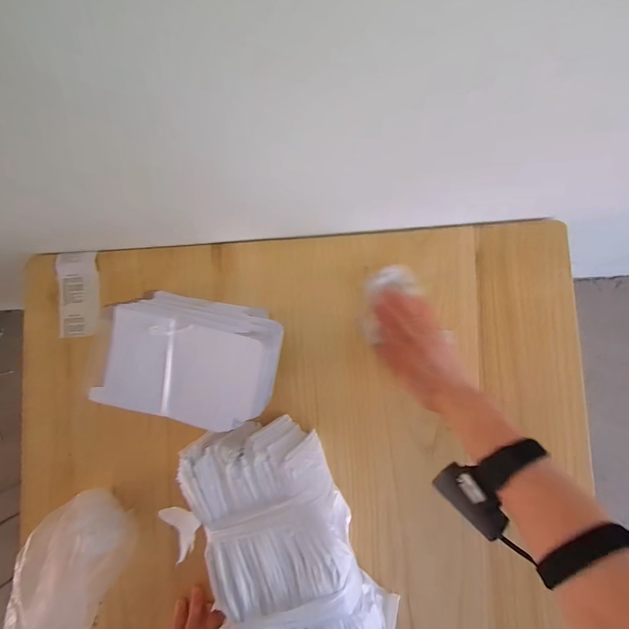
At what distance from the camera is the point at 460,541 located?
393 mm

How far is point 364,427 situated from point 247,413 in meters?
0.178

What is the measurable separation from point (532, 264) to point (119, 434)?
2.019ft

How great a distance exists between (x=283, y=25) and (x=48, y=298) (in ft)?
1.923

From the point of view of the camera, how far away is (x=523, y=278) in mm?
411

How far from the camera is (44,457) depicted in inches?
18.08

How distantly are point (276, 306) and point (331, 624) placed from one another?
36.3 centimetres

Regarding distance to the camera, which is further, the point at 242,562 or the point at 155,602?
the point at 155,602

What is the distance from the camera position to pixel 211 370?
318 millimetres

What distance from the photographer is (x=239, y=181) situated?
0.649 meters

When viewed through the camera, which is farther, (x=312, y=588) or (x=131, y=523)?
(x=131, y=523)

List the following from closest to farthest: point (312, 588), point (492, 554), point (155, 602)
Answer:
point (312, 588) < point (492, 554) < point (155, 602)

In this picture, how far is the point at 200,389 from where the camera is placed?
12.68 inches

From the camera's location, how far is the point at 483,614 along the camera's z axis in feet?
1.274

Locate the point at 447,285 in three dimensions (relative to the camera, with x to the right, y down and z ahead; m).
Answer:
(0.178, -0.039, 0.419)

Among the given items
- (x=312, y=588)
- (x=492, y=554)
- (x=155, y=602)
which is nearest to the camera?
(x=312, y=588)

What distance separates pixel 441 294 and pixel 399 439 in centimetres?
20.1

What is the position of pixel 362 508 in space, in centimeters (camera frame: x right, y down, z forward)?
(6.4, 25.7, 41.4)

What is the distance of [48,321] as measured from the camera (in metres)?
0.464

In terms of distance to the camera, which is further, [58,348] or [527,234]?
[58,348]

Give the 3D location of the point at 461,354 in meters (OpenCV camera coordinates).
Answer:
(0.191, 0.052, 0.407)

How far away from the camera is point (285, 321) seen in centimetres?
44.1

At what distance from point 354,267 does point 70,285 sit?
1.377ft
